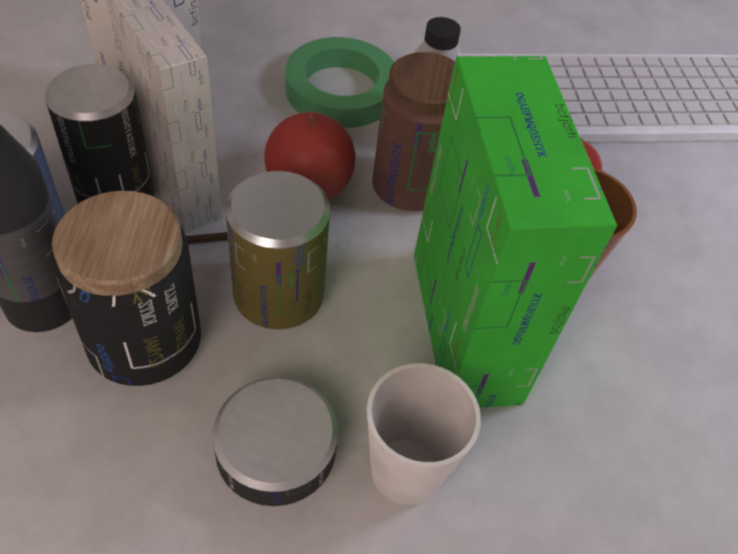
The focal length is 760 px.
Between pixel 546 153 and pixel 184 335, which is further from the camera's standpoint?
pixel 184 335

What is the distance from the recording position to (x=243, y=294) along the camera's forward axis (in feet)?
1.909

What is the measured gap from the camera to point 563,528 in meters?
0.530

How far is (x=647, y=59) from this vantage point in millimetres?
847

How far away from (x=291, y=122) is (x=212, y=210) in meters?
0.101

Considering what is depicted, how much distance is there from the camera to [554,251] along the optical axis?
0.433 metres

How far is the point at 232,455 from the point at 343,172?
0.266 metres

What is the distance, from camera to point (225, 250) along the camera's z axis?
2.140 feet

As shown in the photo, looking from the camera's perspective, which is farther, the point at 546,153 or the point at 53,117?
the point at 53,117

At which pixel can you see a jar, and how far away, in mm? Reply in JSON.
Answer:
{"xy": [128, 286], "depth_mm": 474}

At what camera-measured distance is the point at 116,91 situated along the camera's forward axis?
0.581 metres

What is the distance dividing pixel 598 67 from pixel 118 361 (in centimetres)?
59.6

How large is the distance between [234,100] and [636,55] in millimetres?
449

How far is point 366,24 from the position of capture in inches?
34.22

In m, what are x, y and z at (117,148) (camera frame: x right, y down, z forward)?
(-0.196, -0.100, 0.595)

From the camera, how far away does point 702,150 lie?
0.787 meters

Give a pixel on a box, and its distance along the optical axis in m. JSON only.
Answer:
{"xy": [172, 107], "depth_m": 0.553}

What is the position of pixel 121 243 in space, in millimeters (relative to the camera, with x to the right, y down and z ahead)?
(-158, -21, 487)

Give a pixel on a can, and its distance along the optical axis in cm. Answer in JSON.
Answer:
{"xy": [99, 130], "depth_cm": 57.4}

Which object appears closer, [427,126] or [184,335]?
[184,335]

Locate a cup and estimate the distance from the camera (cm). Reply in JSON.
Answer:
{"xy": [419, 429], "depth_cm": 54.4}
